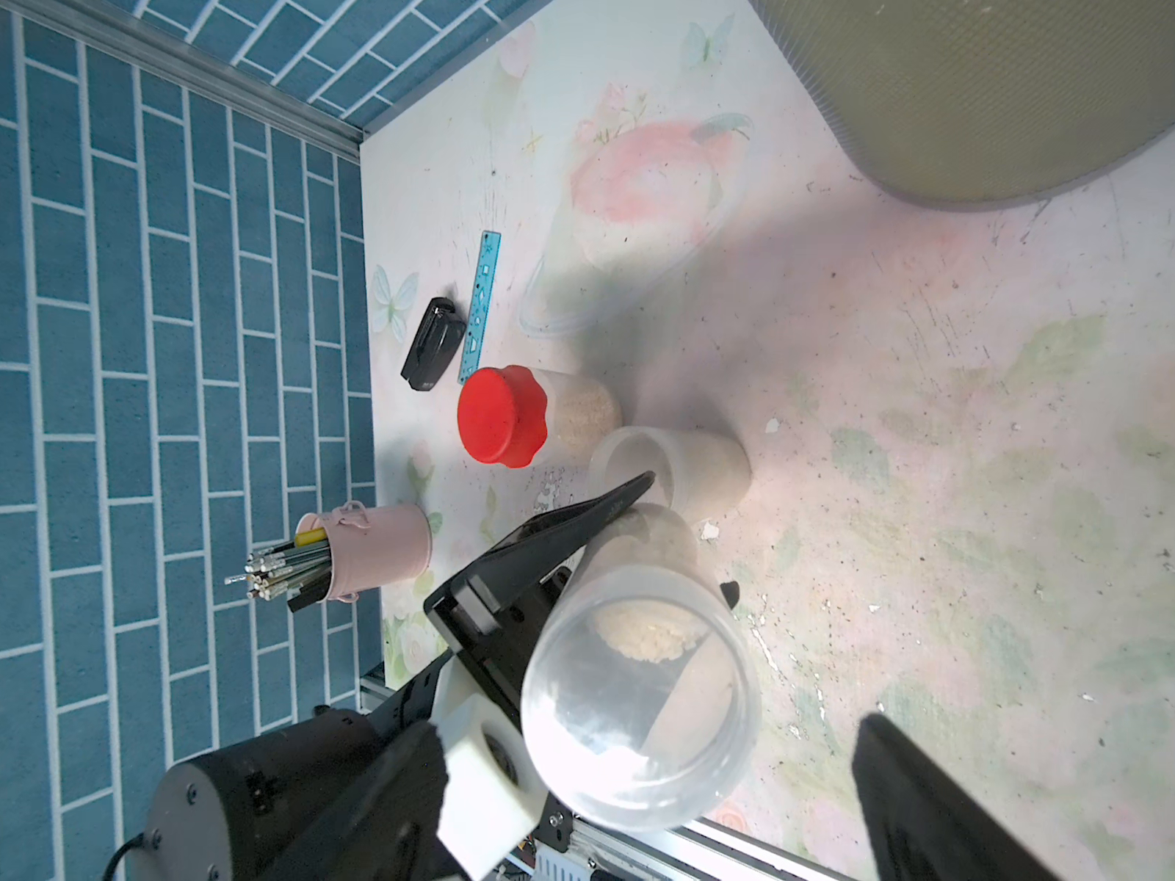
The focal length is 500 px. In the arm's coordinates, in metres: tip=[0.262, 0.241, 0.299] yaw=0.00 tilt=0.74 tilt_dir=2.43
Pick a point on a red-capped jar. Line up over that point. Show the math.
Red-capped jar: at (506, 417)
Where the gripper would land: (887, 537)
Error right in the image ~ -0.222 m
Error up in the image ~ 0.075 m
Image right, in the arm's axes = (cos(yaw), sin(yaw)) = (cos(0.00), sin(0.00)) = (1.000, 0.000)
Image up, in the arm's axes = (-sin(yaw), cos(yaw)) = (0.000, 1.000)
Move = error right * image right + error up * image up = -0.222 * (1.000, 0.000) + 0.075 * (0.000, 1.000) = (-0.222, 0.075) m
Goal = tip + move = (0.262, 0.241) + (-0.222, 0.075) = (0.040, 0.316) m
Distance to move = sqrt((-0.222)**2 + 0.075**2) = 0.234 m
Already lined up (within 0.02 m)? 0.234 >= 0.02, so no
